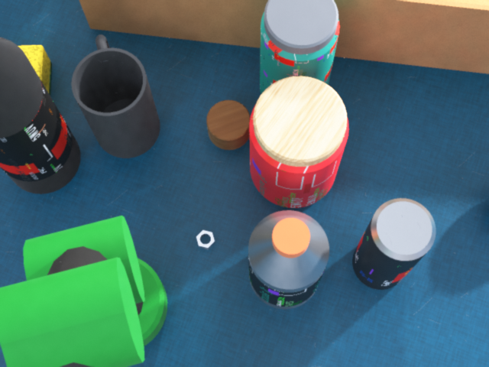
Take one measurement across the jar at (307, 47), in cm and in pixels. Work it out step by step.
Real span ~ 6.8 cm
Endpoints: (260, 47), (335, 47)
Span in the image = 335 - 260 = 75 px
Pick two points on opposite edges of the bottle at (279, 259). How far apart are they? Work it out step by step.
Real span ~ 6.7 cm
Endpoints: (248, 259), (328, 259)
Span in the image = 328 - 248 = 80 px
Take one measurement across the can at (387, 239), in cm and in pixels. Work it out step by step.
Real span ~ 5.3 cm
Endpoints: (369, 222), (415, 265)
Span in the image = sqrt((415 - 369)**2 + (265 - 222)**2) = 63 px
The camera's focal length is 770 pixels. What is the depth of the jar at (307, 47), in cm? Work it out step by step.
Depth = focal length * real span / span in the image = 770 * 6.8 / 75 = 69.8 cm
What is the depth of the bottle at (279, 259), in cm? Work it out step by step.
Depth = focal length * real span / span in the image = 770 * 6.7 / 80 = 64.5 cm
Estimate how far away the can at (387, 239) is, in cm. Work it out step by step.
Depth = focal length * real span / span in the image = 770 * 5.3 / 63 = 64.8 cm
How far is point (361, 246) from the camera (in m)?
0.681
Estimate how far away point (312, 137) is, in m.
0.654
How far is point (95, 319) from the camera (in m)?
0.450
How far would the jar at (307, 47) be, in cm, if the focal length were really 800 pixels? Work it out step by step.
Depth = focal length * real span / span in the image = 800 * 6.8 / 75 = 72.5 cm
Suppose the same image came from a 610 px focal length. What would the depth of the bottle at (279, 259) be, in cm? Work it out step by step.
Depth = focal length * real span / span in the image = 610 * 6.7 / 80 = 51.1 cm
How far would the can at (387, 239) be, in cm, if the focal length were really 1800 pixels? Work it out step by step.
Depth = focal length * real span / span in the image = 1800 * 5.3 / 63 = 151.4 cm
